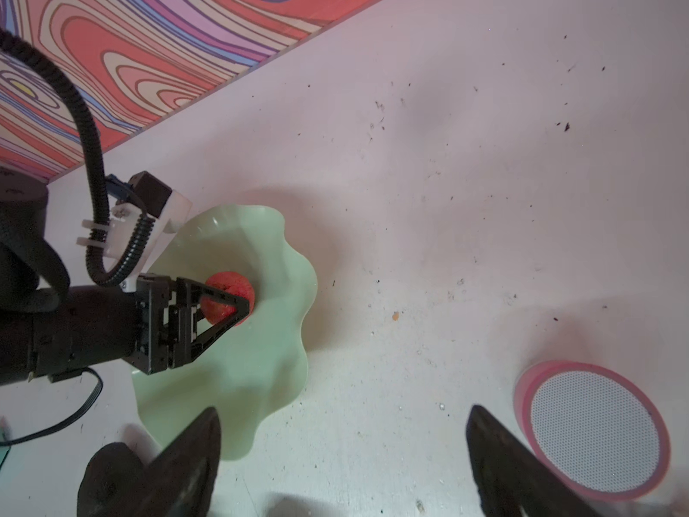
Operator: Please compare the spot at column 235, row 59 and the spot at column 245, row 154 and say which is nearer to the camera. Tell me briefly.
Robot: Going with the spot at column 245, row 154.
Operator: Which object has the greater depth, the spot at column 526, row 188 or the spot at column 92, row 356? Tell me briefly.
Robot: the spot at column 526, row 188
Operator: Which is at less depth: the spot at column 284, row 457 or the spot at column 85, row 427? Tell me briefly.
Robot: The spot at column 284, row 457 is closer.
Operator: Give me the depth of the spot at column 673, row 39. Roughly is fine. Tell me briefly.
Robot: Depth: 9 inches.
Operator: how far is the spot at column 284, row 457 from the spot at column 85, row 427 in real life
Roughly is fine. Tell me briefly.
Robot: Just about 13 inches.
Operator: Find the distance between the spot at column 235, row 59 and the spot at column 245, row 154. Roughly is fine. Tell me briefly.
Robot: Best guess: 7 inches.
